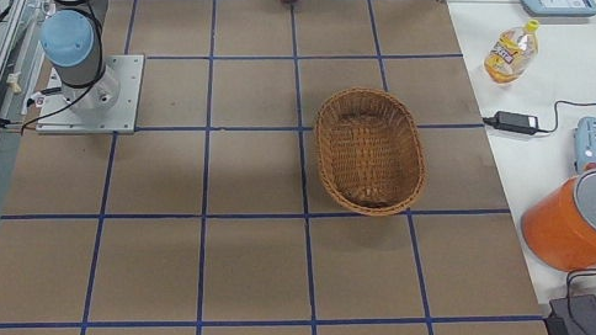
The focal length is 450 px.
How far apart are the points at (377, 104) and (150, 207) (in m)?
0.62
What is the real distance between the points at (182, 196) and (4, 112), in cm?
149.3
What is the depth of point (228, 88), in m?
1.25
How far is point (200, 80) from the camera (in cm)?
126.1
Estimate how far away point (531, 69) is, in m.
1.34
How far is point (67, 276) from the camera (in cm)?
99.8
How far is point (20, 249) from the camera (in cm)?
102.8
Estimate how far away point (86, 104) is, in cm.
116.4
